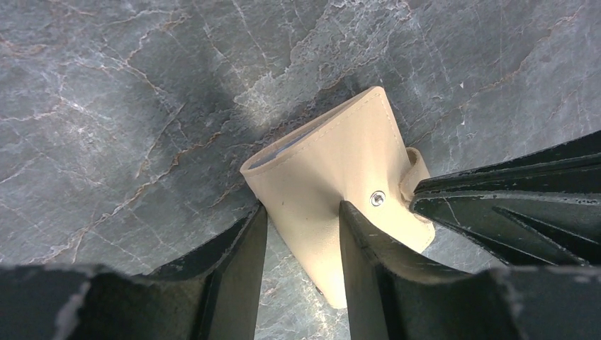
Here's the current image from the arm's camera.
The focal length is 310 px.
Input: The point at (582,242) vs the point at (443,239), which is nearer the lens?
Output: the point at (582,242)
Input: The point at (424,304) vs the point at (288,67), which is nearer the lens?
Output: the point at (424,304)
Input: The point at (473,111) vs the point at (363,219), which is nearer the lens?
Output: the point at (363,219)
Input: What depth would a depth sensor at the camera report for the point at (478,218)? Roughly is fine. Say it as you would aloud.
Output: thirteen centimetres
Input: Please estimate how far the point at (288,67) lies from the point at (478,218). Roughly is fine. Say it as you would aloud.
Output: eleven centimetres
